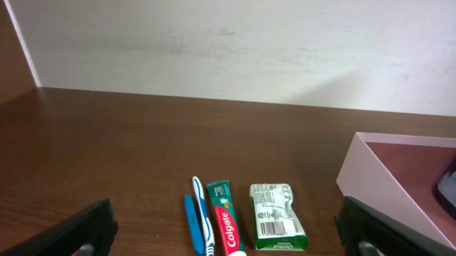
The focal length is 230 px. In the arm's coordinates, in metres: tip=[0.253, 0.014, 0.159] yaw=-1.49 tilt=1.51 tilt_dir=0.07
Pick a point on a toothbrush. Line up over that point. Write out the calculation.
Toothbrush: pixel (208, 233)
Where the gripper would land: below the picture
Offset right in the picture ≈ -0.013 m
Offset up in the picture ≈ 0.102 m
Picture right, in the arm's axes = (cos(yaw), sin(yaw)) = (cos(-1.49), sin(-1.49)) = (0.081, -0.997)
Picture up, in the arm's axes = (-sin(yaw), cos(yaw)) = (0.997, 0.081)
Move = offset right * picture right + offset up * picture up = -0.013 * (0.081, -0.997) + 0.102 * (0.997, 0.081) = (0.101, 0.021) m
Goal = tip + move = (0.253, 0.014) + (0.101, 0.021) = (0.354, 0.035) m
Length of the move = sqrt(0.101^2 + 0.021^2) = 0.103 m
Lined up before the move (within 0.02 m)? 0.103 >= 0.02, so no
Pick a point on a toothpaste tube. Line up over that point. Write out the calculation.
Toothpaste tube: pixel (217, 188)
Where the gripper would land: below the picture
Offset right in the picture ≈ -0.006 m
Offset up in the picture ≈ 0.177 m
Picture right, in the arm's axes = (cos(yaw), sin(yaw)) = (cos(-1.49), sin(-1.49)) = (0.081, -0.997)
Picture up, in the arm's axes = (-sin(yaw), cos(yaw)) = (0.997, 0.081)
Move = offset right * picture right + offset up * picture up = -0.006 * (0.081, -0.997) + 0.177 * (0.997, 0.081) = (0.176, 0.020) m
Goal = tip + move = (0.253, 0.014) + (0.176, 0.020) = (0.429, 0.034) m
Length of the move = sqrt(0.176^2 + 0.020^2) = 0.177 m
Lined up before the move (within 0.02 m)? 0.177 >= 0.02, so no
